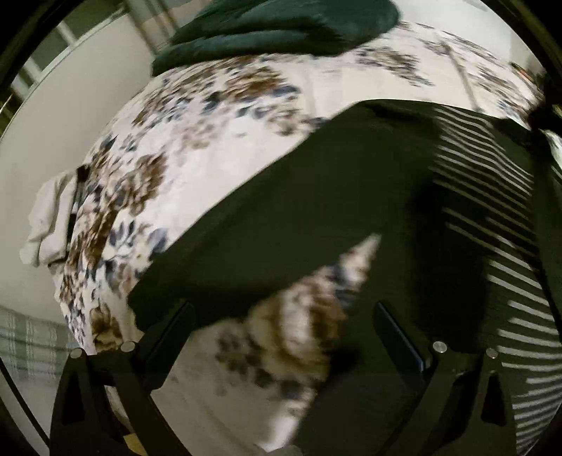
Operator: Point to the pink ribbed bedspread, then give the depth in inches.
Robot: I can't see the pink ribbed bedspread here.
Operator: Is it the point at (310, 286) or the point at (302, 92) that's closer to the camera? Answer in a sentence.
Robot: Between the point at (310, 286) and the point at (302, 92), the one that comes first in depth is the point at (310, 286).
Operator: Is the floral bedspread at (210, 147) more remote from the camera than the point at (358, 138)? Write 1 for yes and 0 for no.
Robot: 1
Operator: Report the point-to-point distance between the point at (356, 374) and the point at (293, 92). Use inches. Round it. Answer in a sentence.
Robot: As the crow flies, the point at (356, 374) to the point at (293, 92) is 16in.
